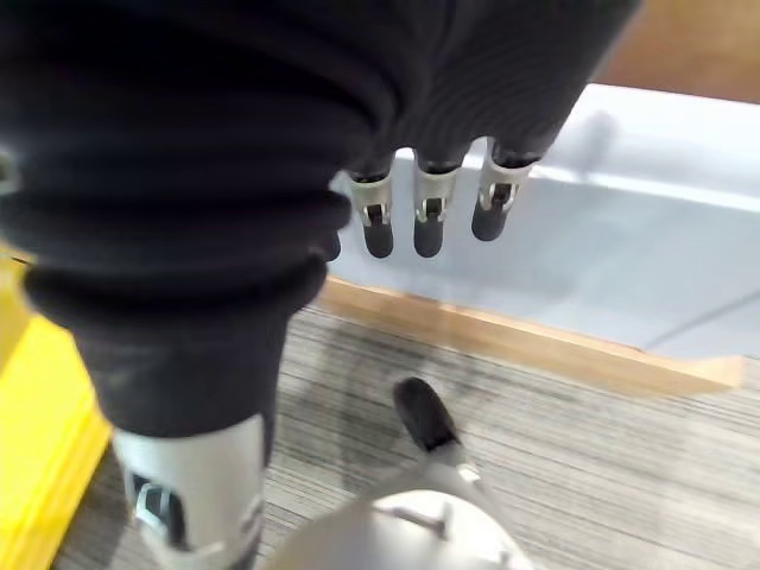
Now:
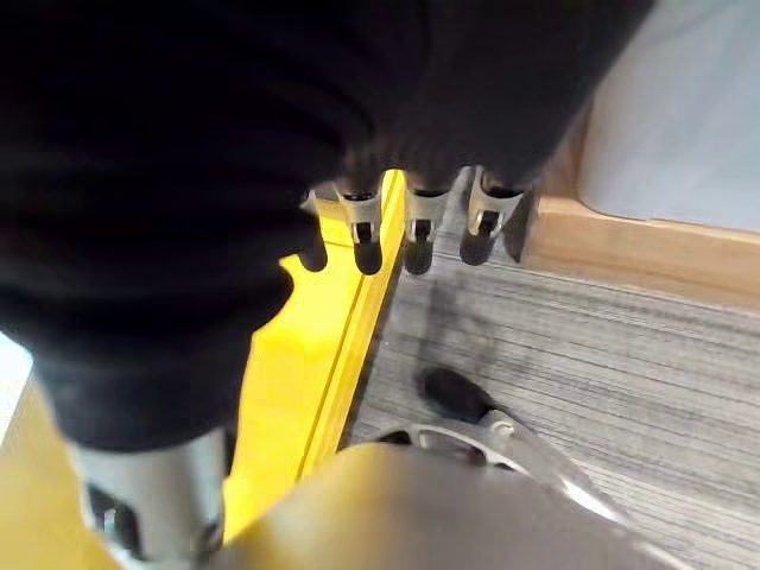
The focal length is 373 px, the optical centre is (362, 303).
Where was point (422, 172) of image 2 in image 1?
on the gripper
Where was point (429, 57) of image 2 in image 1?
on the gripper
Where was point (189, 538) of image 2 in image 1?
on the gripper
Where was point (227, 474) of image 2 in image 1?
on the gripper
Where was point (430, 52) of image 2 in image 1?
on the gripper
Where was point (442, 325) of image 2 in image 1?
hidden
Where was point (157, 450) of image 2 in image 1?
on the gripper
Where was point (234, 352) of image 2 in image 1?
on the gripper
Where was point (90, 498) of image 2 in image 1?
on the gripper
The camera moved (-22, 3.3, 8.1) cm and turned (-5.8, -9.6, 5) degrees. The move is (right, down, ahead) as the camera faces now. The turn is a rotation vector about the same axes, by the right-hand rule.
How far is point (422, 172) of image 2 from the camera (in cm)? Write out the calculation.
Same point in image 1: it moves with the camera, so can't triangulate
Estimated depth ≈ 11.3 cm
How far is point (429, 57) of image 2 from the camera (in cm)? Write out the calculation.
Same point in image 1: it moves with the camera, so can't triangulate
Estimated depth ≈ 6.3 cm
